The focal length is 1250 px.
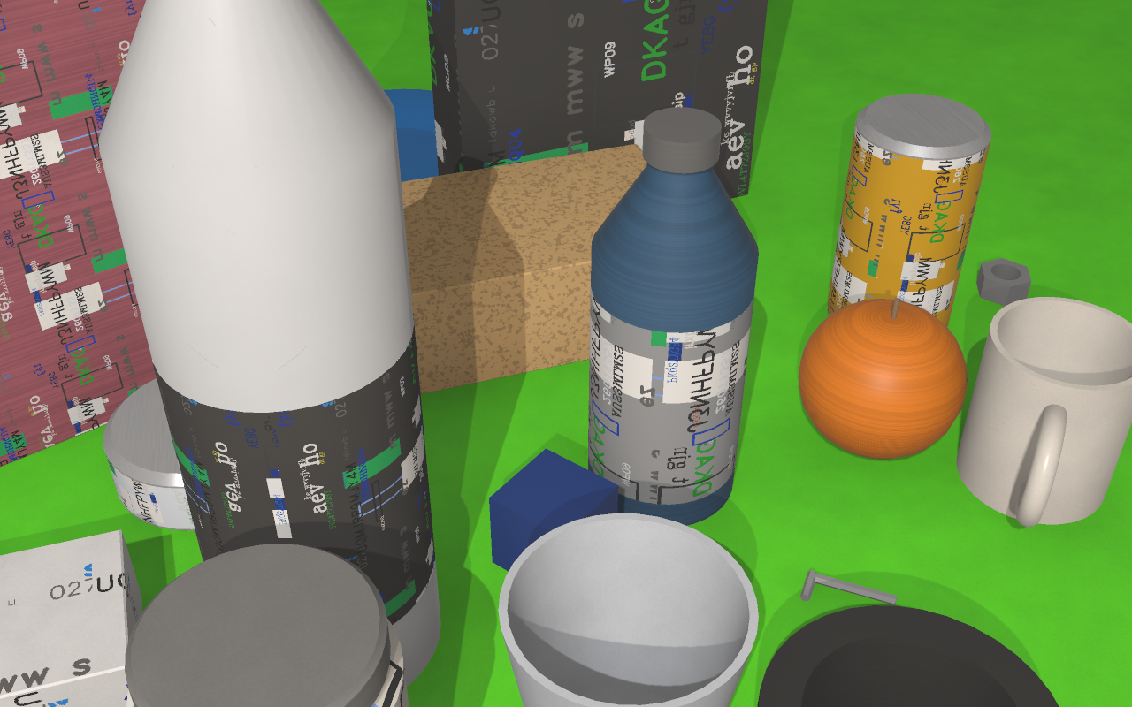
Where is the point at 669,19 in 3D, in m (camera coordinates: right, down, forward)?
(0.058, -0.189, 0.706)

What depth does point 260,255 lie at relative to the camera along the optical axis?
0.36 meters

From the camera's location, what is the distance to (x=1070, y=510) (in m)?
0.56

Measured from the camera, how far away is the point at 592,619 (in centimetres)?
47.5

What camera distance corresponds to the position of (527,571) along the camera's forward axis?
0.44 meters

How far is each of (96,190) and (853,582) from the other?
376 mm

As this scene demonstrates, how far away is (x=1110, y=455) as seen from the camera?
21.72 inches

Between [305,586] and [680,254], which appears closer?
[305,586]

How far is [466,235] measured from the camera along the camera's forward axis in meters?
0.65

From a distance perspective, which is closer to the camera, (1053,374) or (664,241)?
(664,241)

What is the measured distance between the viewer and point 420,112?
874 millimetres

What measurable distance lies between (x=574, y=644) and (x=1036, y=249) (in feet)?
1.41

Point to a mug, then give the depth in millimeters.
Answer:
(1048, 410), 528 millimeters

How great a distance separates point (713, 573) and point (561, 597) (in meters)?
0.06

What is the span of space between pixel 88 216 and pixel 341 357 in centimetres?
23.5

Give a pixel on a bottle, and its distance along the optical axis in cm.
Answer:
[670,327], 49.9 cm

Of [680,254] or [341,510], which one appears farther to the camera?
[680,254]

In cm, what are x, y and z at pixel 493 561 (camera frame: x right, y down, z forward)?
(-3.2, 9.1, 55.0)

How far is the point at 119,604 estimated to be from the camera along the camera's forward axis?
0.48m
